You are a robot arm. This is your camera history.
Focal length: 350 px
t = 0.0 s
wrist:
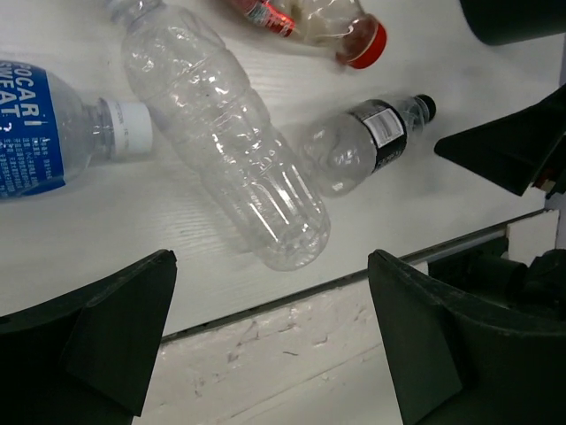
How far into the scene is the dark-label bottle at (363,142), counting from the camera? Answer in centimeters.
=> about 26.6 cm
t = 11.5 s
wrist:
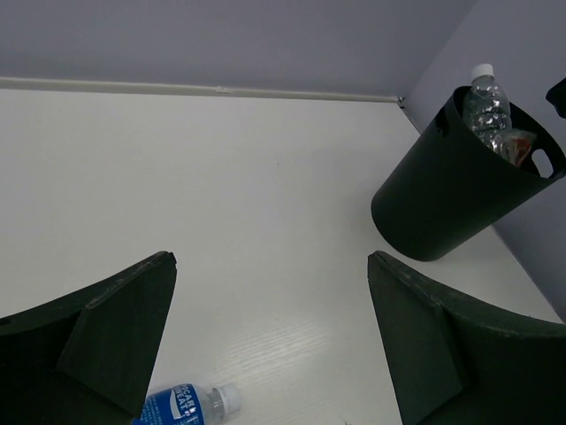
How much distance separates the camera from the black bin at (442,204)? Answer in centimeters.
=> about 52.7 cm
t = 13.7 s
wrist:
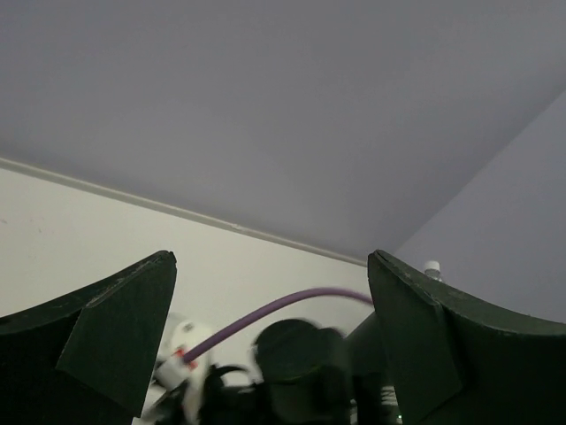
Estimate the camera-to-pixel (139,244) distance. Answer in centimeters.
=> about 69.8 cm
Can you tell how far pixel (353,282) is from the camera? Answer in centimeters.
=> about 102.8 cm
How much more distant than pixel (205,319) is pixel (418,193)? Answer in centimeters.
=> about 34.8 cm
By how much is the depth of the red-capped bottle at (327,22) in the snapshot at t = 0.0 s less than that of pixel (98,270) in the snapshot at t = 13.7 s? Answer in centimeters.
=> 34.9 cm
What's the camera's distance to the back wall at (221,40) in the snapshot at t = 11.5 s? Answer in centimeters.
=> about 65.1 cm
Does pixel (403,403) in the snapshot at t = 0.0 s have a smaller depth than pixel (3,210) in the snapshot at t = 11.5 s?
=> yes
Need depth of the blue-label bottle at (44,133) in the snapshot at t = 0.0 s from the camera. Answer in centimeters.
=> about 14.7 cm
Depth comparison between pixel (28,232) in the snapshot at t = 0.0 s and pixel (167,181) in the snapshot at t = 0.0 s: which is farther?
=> pixel (167,181) in the snapshot at t = 0.0 s
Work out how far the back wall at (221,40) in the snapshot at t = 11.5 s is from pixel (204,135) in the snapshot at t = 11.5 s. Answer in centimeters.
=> about 18.9 cm
